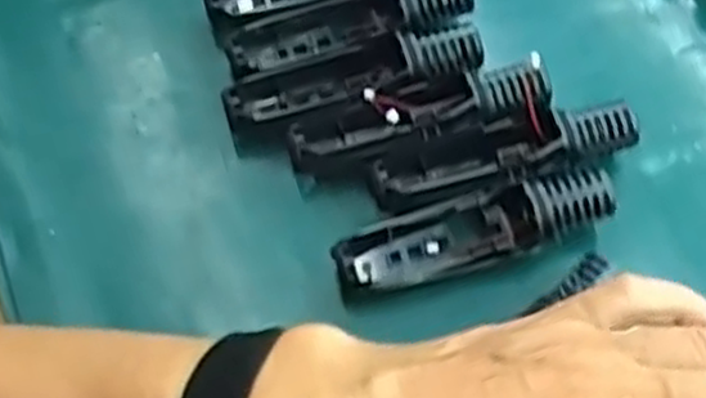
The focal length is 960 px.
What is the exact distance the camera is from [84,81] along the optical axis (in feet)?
1.54

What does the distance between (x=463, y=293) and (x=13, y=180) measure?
0.687ft

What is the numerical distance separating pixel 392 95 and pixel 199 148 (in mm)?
92

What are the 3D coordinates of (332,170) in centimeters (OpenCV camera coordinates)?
(-0.9, -1.3, 43.7)

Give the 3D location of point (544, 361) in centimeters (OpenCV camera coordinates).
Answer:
(6.0, 5.1, 29.9)

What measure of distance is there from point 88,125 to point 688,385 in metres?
0.29

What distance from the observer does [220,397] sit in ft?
1.00

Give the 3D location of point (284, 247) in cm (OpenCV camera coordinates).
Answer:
(-3.1, 2.2, 43.4)

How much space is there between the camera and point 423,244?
1.377 feet

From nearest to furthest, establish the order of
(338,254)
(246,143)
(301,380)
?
(301,380)
(338,254)
(246,143)

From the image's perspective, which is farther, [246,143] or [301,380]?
[246,143]

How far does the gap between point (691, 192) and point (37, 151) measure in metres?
0.30

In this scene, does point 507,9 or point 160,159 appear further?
point 507,9

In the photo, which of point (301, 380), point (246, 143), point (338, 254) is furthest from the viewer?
point (246, 143)

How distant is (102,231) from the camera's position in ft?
1.42

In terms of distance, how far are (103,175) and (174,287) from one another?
2.35 inches

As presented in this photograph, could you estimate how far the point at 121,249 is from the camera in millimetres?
431

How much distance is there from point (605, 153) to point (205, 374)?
213 mm

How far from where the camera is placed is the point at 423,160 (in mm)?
435

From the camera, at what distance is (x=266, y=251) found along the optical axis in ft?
1.43

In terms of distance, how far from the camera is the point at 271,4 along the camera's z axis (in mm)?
485

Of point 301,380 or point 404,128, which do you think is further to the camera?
point 404,128

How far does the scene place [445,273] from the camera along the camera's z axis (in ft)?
1.33
